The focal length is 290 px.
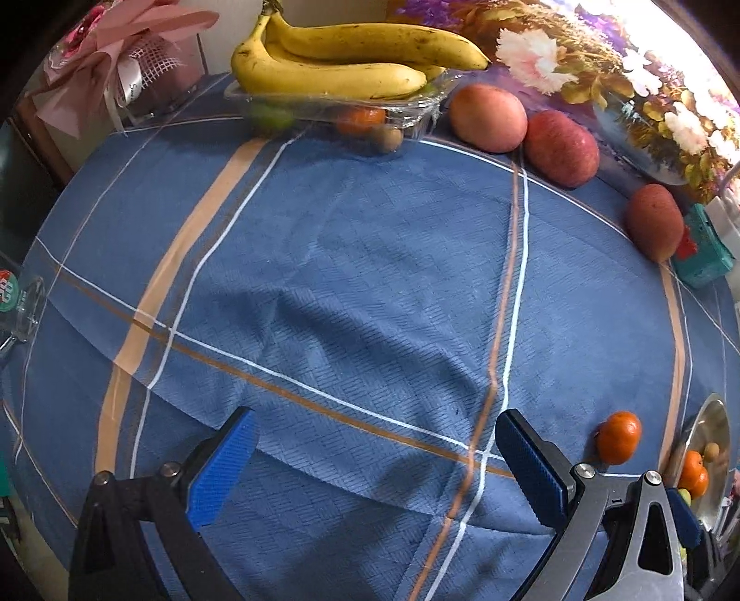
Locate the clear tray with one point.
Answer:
(416, 110)

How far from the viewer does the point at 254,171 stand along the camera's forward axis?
19.1cm

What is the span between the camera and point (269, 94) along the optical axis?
15.4 centimetres

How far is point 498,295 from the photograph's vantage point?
0.17m

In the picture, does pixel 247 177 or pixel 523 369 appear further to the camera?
pixel 247 177

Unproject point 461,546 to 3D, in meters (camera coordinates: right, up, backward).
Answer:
(0.049, -0.124, -0.118)

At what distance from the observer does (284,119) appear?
186 millimetres

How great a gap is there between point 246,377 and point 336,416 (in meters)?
0.05

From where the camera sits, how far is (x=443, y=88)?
0.16 m

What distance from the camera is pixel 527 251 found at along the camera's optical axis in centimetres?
17.5

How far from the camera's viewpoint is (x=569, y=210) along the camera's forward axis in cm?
19.4

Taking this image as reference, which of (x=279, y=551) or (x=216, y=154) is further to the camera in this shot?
(x=216, y=154)

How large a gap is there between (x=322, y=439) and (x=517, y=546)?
13.9 centimetres

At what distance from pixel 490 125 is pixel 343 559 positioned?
0.32 metres

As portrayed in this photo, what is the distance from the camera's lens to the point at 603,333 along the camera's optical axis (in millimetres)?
159

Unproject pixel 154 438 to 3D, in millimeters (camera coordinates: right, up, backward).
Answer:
(-137, -70, -127)

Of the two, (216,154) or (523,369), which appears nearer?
(523,369)

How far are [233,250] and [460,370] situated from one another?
15.9cm
